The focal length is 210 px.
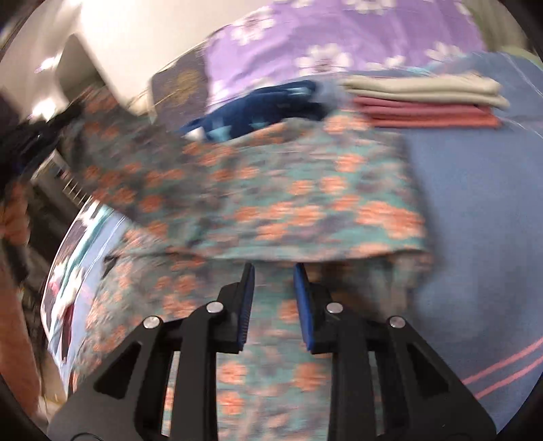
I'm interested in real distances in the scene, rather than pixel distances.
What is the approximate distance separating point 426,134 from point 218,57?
1.144 metres

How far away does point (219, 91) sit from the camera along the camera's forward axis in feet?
3.077

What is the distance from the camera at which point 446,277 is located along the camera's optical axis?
91mm

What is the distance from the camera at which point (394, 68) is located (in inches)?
22.49

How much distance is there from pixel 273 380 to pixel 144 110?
1.591 meters

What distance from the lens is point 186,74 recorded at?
0.973m

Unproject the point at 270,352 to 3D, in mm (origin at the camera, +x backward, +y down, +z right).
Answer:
(-113, 89, -2)

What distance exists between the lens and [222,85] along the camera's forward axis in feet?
3.029

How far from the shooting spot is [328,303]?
81 millimetres

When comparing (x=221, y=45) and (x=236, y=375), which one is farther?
(x=221, y=45)

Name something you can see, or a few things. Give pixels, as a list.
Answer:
- garment (288, 204)

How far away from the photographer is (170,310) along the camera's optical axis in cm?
16.5

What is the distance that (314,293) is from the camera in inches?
3.57

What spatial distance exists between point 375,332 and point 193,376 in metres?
0.066

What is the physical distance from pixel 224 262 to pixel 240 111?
0.265m

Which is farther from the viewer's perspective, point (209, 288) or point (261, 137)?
point (261, 137)

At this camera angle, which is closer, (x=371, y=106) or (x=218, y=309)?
(x=218, y=309)

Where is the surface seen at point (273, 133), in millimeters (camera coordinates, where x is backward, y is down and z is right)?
(-271, -112, 1)
